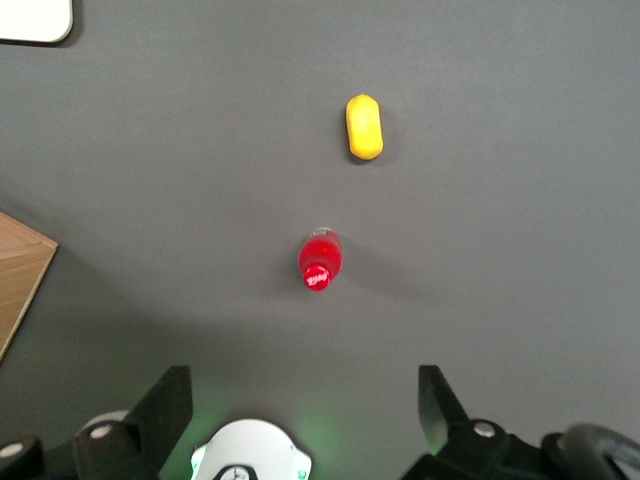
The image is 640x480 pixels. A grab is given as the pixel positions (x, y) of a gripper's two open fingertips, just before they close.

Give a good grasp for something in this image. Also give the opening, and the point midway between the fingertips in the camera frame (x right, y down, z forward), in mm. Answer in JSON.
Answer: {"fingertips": [[295, 262], [340, 265]], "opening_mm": 48, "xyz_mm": [-7, 25, 406]}

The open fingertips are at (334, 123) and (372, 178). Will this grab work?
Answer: No

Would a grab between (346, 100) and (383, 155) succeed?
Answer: Yes

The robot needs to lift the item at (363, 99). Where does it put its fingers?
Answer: [[339, 132], [385, 125]]

